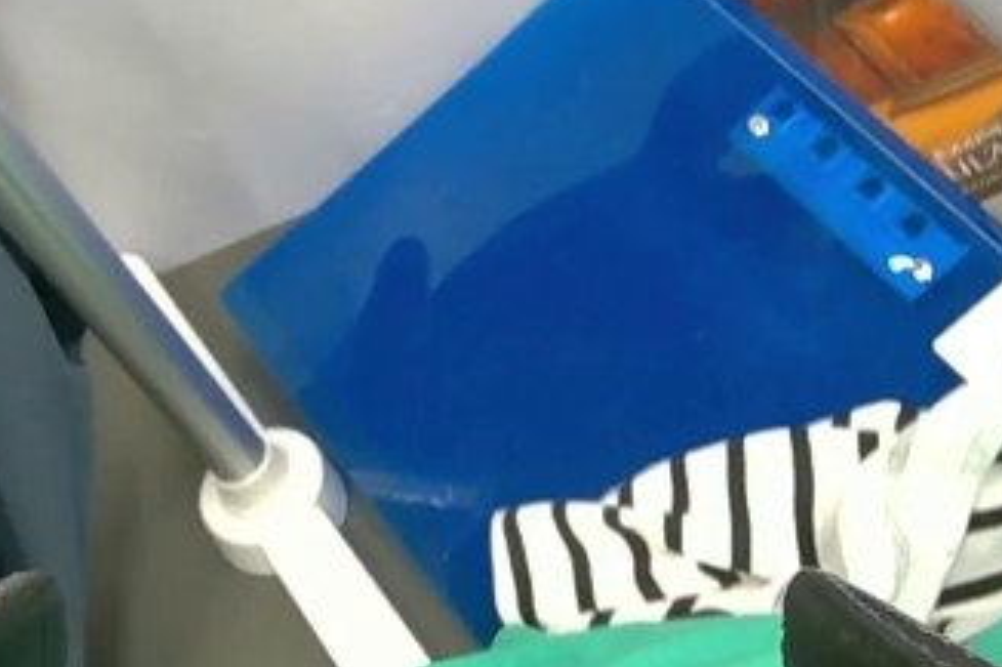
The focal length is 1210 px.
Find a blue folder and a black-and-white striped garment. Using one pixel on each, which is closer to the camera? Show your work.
Blue folder: pixel (646, 241), depth ≈ 48.9 cm
Black-and-white striped garment: pixel (960, 524), depth ≈ 28.7 cm
Compare the depths: 28.7 < 48.9
Closer to the camera: black-and-white striped garment
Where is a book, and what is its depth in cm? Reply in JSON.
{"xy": [859, 7], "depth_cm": 53.4}
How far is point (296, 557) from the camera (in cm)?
48.0
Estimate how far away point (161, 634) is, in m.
0.498
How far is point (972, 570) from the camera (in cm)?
29.2
